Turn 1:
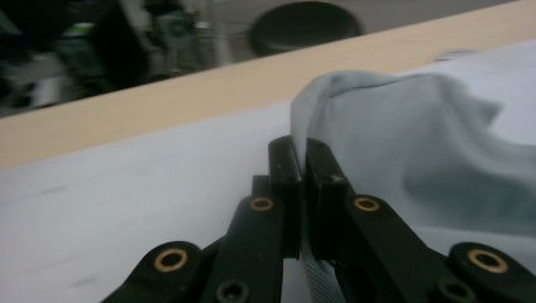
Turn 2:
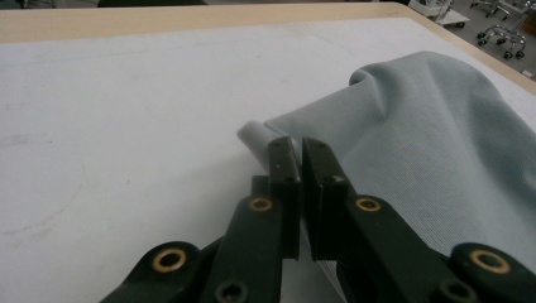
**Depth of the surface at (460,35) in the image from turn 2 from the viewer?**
254.9 cm, roughly.

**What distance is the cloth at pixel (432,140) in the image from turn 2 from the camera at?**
Estimated at 13.3 cm.

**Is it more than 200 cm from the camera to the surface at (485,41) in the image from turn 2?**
Yep

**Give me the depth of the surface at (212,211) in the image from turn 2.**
Maybe 13.4 cm.

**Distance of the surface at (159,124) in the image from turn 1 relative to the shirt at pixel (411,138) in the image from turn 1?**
About 16.6 cm.

